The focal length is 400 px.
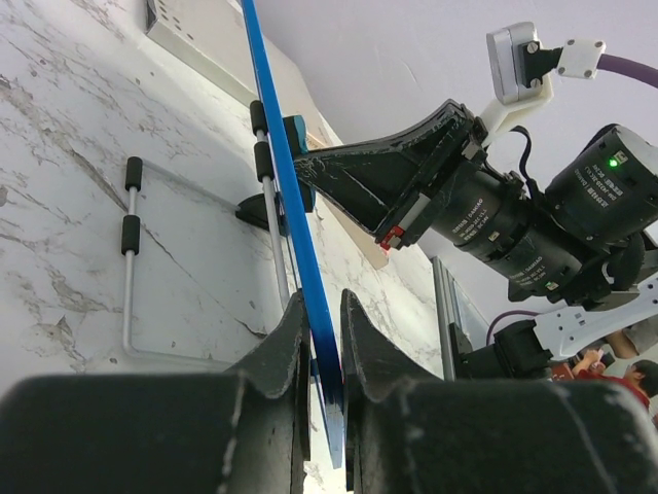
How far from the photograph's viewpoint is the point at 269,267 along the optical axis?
37.5 cm

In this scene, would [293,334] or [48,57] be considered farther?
[48,57]

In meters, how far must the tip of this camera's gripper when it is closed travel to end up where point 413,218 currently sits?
0.138

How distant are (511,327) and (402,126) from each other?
413 mm

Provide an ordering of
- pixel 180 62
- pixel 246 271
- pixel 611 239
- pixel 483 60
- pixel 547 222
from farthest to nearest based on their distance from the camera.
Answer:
pixel 483 60, pixel 180 62, pixel 246 271, pixel 547 222, pixel 611 239

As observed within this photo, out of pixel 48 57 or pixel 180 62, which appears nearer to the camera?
pixel 48 57

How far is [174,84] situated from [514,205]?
0.329 metres

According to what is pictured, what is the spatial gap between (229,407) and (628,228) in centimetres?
27.9

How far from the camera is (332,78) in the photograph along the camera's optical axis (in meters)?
0.743

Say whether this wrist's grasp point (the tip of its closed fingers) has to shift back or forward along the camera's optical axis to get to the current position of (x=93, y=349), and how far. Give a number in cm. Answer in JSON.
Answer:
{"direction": "forward", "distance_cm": 6.0}

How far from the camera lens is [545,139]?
74.5 centimetres

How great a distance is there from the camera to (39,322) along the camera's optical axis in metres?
0.194

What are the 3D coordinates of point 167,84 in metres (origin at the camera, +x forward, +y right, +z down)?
(0.380, -0.159, -0.155)

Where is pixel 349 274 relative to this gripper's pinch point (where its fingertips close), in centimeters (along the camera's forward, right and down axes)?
(35.4, 1.9, 1.4)

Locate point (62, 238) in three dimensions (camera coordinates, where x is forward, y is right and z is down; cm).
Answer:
(22.4, -15.3, -0.5)

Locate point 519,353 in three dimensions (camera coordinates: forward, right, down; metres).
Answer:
(0.589, 0.272, 0.155)

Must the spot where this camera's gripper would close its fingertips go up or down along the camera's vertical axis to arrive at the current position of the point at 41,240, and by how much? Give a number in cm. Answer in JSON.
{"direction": "up", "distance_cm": 2.3}

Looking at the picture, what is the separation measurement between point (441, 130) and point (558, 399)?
0.237m

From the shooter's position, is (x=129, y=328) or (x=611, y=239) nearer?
(x=129, y=328)

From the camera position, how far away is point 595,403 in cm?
3.3

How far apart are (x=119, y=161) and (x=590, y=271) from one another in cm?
34.4

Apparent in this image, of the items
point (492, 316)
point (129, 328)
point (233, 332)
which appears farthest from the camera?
point (492, 316)

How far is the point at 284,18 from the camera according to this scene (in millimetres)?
702

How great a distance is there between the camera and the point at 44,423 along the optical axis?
0.032 metres

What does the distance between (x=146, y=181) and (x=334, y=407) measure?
0.826 ft

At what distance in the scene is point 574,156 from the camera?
0.753 metres

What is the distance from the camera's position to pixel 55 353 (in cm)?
19.3
